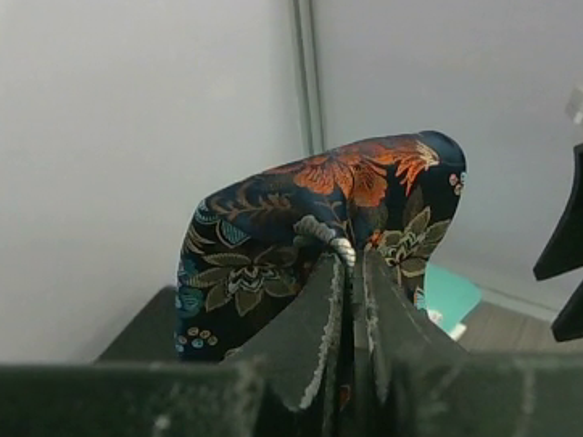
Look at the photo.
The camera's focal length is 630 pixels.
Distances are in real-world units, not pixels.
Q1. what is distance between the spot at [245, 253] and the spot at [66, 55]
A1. From the spot at [245, 253] to the spot at [66, 55] it is 50.9 centimeters.

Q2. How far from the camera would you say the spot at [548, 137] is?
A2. The distance between the lens and the spot at [548, 137] is 81.3 centimeters.

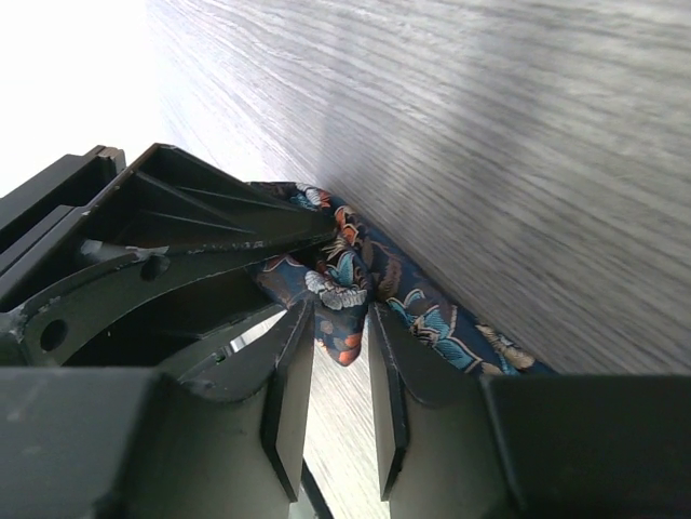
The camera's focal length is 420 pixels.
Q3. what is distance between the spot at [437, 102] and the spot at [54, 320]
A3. From the spot at [437, 102] to the spot at [54, 320] it is 11.7 centimeters.

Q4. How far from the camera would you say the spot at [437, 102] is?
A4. The distance between the lens and the spot at [437, 102] is 12.2 centimeters.

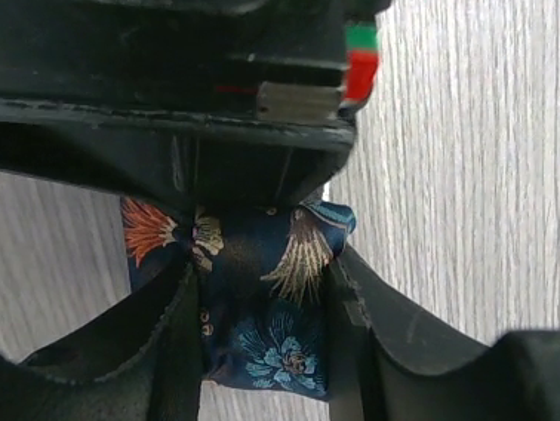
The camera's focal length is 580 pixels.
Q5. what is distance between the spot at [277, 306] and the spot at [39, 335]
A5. From the spot at [277, 306] to the spot at [39, 335] it is 8.8 centimeters.

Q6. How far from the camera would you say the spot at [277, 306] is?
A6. The distance between the lens and the spot at [277, 306] is 12.2 centimeters.

